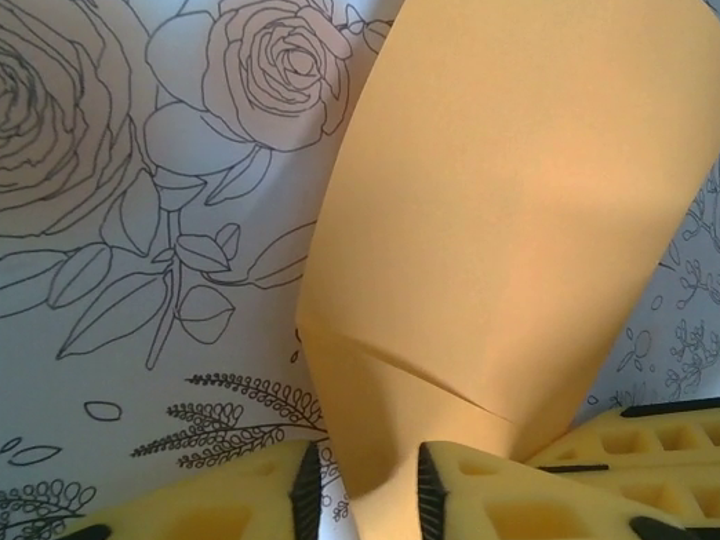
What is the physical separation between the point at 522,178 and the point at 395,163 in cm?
3.1

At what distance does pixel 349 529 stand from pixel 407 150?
0.077m

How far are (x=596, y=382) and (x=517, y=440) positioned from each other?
3.8 centimetres

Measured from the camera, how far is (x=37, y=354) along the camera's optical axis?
0.244 feet

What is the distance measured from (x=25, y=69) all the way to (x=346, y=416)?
0.250 feet

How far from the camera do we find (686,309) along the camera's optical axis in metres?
0.179

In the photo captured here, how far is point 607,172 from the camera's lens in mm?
123

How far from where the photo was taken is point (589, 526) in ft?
0.207

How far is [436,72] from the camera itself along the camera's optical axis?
10.0cm

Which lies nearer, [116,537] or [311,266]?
[116,537]

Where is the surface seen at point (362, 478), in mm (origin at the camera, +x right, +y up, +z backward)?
(0, -42, -107)

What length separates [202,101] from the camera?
0.082 m

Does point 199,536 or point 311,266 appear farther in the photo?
point 311,266

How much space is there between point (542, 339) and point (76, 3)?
0.373 feet

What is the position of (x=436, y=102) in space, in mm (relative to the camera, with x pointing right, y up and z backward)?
(14, 32, -101)

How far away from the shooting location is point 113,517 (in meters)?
0.065

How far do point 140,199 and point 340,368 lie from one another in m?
0.047

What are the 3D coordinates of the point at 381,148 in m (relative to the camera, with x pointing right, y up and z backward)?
(0.004, 0.022, -0.099)

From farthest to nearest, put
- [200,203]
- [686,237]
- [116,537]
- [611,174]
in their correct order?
[686,237] > [611,174] > [200,203] > [116,537]

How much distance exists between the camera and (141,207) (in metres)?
0.079

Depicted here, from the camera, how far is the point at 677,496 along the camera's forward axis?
0.373ft

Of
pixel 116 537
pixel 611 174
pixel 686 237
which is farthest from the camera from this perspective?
pixel 686 237
